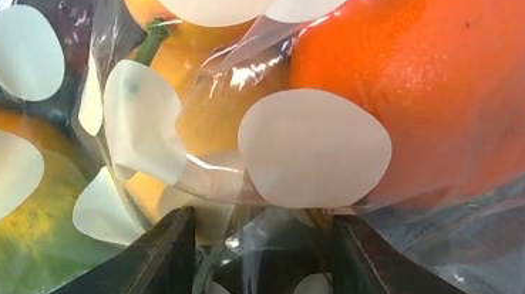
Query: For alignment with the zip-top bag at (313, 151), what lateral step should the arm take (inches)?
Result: I'd say 0.4 in to the right.
